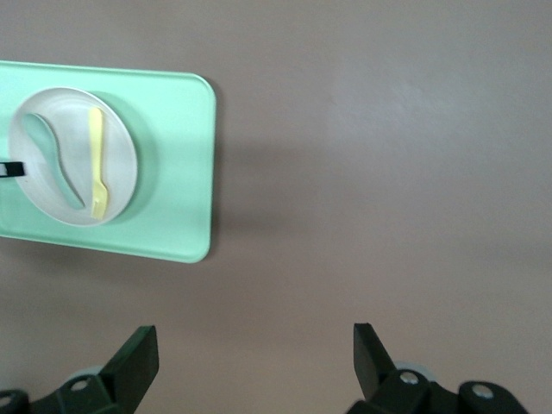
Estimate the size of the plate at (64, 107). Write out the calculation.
Actual size ≈ 19.9 cm
Edge pixels: (55, 88), (92, 225)
Size in pixels = sqrt((92 - 55)^2 + (225 - 88)^2) = 142 px
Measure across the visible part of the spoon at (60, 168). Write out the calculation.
Actual size ≈ 14.8 cm
Edge pixels: (28, 113), (83, 207)
Size in pixels = sqrt((83 - 28)^2 + (207 - 113)^2) = 109 px
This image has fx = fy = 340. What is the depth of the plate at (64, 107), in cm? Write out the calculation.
Depth = focal length * actual size / size in pixels = 340 * 19.9 / 142 = 47.6 cm
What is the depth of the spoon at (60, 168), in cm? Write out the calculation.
Depth = focal length * actual size / size in pixels = 340 * 14.8 / 109 = 46.2 cm
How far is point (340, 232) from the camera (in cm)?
46.5
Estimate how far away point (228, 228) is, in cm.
48.7
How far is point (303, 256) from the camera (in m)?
0.481
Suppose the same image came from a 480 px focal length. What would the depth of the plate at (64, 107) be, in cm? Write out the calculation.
Depth = focal length * actual size / size in pixels = 480 * 19.9 / 142 = 67.3 cm
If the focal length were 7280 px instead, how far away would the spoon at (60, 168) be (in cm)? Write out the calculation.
Depth = focal length * actual size / size in pixels = 7280 * 14.8 / 109 = 988.5 cm
